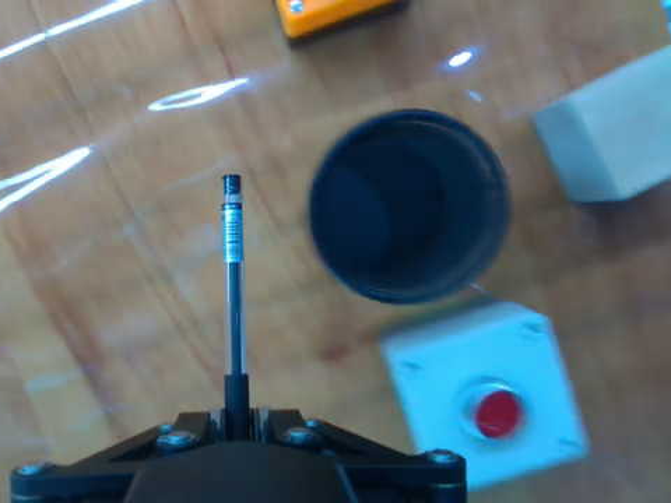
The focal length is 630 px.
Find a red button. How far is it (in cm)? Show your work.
Position in the image: (499, 412)
Edge pixels: (498, 391), (498, 438)
Apparent size = 438 - 391 = 47 px
Actual size: about 2.2 cm
Distance from the camera = focal length * actual size / apparent size = 630 * 2.2 / 47 = 29.5 cm
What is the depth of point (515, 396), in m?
0.292
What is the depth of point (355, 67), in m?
0.375
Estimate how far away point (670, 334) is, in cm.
37.7
